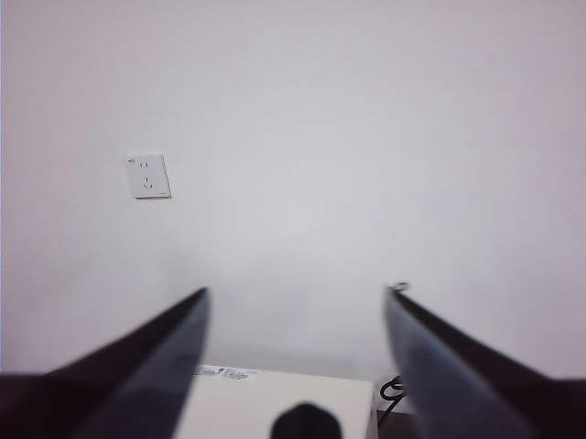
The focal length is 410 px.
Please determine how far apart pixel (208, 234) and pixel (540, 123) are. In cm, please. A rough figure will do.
61 centimetres.

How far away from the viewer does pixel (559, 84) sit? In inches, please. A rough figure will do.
23 inches.

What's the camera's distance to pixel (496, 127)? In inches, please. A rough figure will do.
25 inches.

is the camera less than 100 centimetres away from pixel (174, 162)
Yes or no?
Yes.

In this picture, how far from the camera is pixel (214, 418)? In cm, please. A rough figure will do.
60 centimetres.

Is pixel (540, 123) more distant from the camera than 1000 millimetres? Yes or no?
No.

